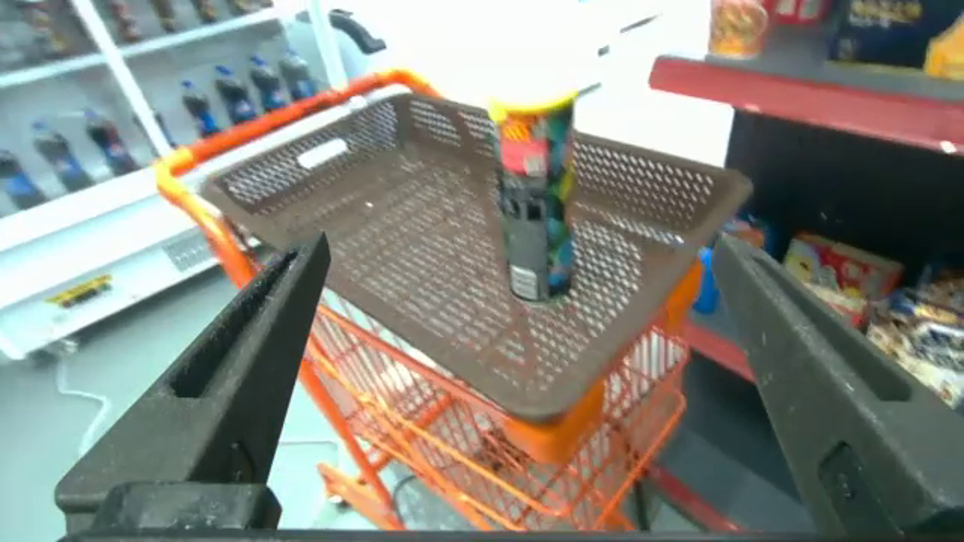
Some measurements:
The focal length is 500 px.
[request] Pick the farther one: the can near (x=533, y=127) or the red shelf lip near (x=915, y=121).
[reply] the red shelf lip
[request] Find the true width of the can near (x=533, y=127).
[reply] roughly 57 mm
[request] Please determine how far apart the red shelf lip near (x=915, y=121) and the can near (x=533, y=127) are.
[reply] roughly 369 mm
